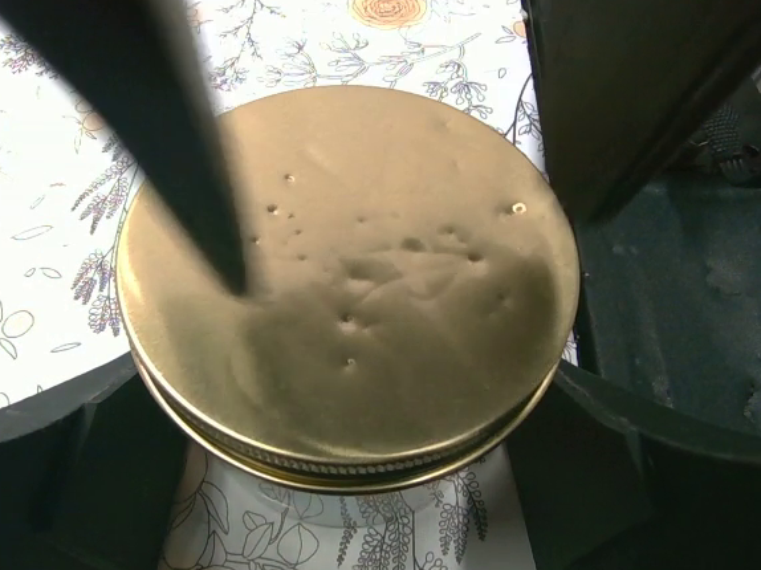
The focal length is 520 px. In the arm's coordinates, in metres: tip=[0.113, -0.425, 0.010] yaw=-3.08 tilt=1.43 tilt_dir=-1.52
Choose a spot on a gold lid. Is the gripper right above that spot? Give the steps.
Gold lid: pixel (350, 271)
Going straight down, the gripper lands at: (346, 336)
Error right in the image ≈ 0.000 m
Error up in the image ≈ -0.014 m (as if seen from straight overhead; perspective puts the point's pixel above the landing spot)
Image right, in the arm's axes = (cos(yaw), sin(yaw)) = (cos(-3.08), sin(-3.08)) = (-0.998, -0.062)
Image up, in the arm's axes = (-sin(yaw), cos(yaw)) = (0.062, -0.998)
Move = error right × image right + error up × image up = 0.000 × (-0.998, -0.062) + (-0.014) × (0.062, -0.998) = (-0.001, 0.014) m
New position = tip + move = (0.113, -0.425) + (-0.001, 0.014) = (0.112, -0.411) m
Distance to move = √((-0.001)² + 0.014²) = 0.014 m
Lined up (within 0.02 m)? 0.014 < 0.02, so yes
